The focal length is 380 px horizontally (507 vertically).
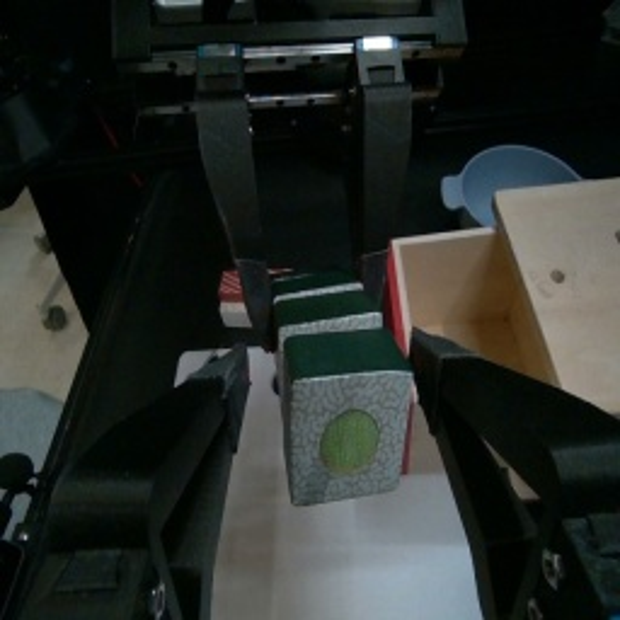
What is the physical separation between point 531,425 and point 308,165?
19.23 inches

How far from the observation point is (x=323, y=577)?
281 millimetres

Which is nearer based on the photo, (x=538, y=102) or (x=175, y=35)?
(x=175, y=35)

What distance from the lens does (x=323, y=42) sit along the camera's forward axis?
148 mm

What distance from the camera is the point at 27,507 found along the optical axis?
323 mm

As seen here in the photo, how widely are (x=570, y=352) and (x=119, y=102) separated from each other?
0.70 metres

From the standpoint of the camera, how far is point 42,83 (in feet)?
1.81

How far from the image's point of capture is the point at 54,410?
52.9 cm

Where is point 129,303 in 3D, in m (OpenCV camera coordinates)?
(-0.213, -0.004, 0.442)

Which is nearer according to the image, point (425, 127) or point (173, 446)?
point (173, 446)

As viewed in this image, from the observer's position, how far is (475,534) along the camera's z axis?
0.342 ft

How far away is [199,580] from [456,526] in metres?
0.24

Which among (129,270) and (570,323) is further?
(129,270)

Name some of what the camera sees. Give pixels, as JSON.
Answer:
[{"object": "end block", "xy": [349, 432]}]

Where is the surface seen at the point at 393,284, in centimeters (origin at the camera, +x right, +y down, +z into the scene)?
(6.3, -1.4, 29.5)

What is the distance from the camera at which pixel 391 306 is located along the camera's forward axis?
0.29 metres

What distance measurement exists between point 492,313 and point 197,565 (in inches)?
12.90

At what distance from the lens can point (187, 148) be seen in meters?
0.56
